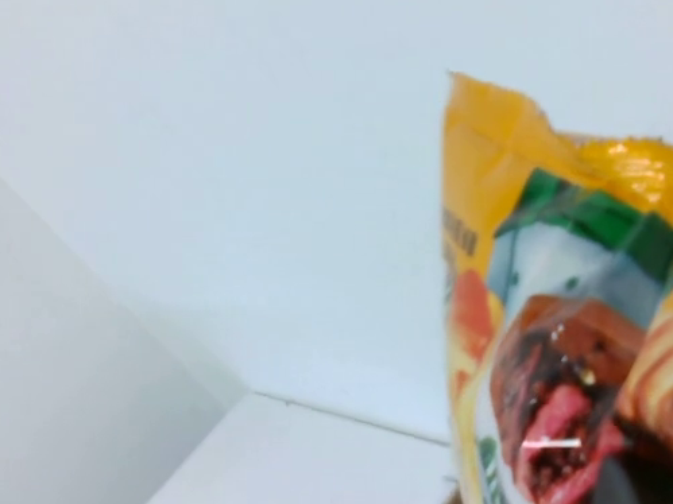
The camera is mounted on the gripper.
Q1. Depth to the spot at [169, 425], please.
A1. About 128.3 cm from the camera.

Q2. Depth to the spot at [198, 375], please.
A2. About 119.1 cm from the camera.

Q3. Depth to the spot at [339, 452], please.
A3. About 96.2 cm from the camera.

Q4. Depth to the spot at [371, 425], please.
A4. About 95.8 cm from the camera.

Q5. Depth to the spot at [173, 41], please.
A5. About 61.3 cm from the camera.

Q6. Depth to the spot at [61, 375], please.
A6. About 119.8 cm from the camera.

